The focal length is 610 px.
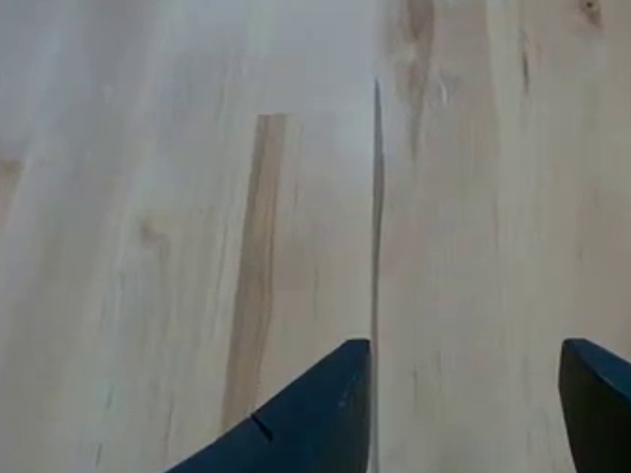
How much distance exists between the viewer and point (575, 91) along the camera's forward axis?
0.208m

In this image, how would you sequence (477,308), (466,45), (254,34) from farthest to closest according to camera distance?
1. (254,34)
2. (466,45)
3. (477,308)

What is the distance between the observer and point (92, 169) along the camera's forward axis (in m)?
0.238

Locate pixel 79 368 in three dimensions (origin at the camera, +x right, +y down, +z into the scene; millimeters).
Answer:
(-70, 40, 198)

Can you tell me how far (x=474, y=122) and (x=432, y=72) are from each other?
0.094 ft

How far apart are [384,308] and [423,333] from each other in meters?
0.014

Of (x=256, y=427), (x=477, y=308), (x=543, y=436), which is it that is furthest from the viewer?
(x=477, y=308)

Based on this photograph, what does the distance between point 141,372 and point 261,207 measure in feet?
0.210

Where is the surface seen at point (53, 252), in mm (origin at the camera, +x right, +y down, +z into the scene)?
(-86, 6, 223)

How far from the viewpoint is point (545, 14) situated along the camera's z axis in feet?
0.753

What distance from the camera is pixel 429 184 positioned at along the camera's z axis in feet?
0.664

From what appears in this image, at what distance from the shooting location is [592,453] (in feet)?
0.274

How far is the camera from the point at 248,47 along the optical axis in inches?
9.96

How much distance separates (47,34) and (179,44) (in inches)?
2.35

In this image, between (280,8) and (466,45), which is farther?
(280,8)

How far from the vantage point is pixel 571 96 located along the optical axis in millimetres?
208

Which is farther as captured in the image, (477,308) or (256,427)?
(477,308)

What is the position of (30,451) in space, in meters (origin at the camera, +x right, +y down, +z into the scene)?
(-0.080, 0.062, 0.188)

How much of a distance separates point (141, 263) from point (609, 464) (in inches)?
6.56

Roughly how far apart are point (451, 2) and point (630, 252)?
0.126 meters

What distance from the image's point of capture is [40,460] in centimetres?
18.6

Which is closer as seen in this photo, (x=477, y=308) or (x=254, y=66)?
(x=477, y=308)

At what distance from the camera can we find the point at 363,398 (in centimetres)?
9.1
